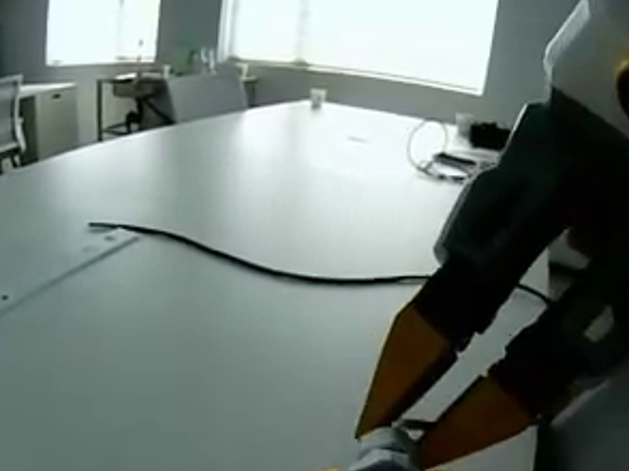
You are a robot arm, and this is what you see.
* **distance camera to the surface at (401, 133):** 1.579 metres.
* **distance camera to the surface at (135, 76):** 3.190 metres.
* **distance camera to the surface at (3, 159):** 2.910 metres.
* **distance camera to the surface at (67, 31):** 3.768 metres.
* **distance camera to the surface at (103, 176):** 0.917 metres.
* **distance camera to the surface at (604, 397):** 0.283 metres.
